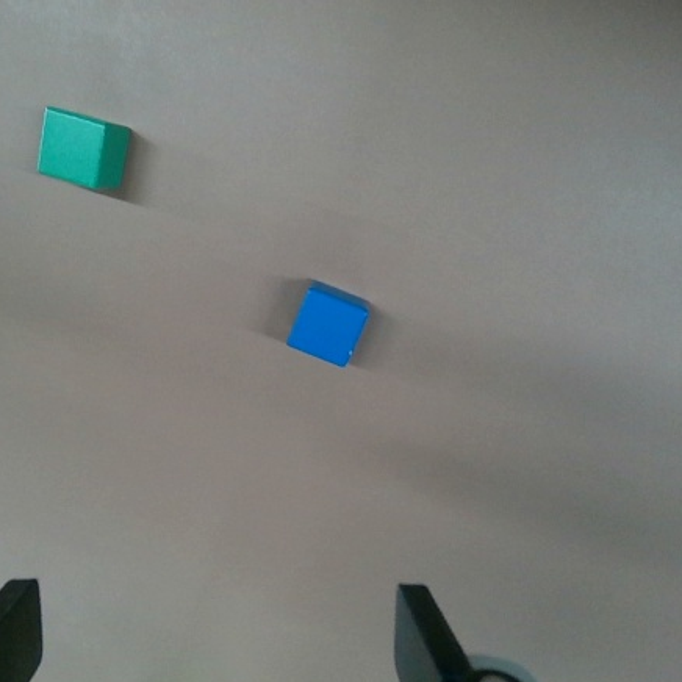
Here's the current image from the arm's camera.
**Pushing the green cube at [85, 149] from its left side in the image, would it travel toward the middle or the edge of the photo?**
the middle

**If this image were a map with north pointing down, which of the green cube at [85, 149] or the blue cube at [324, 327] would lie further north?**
the blue cube

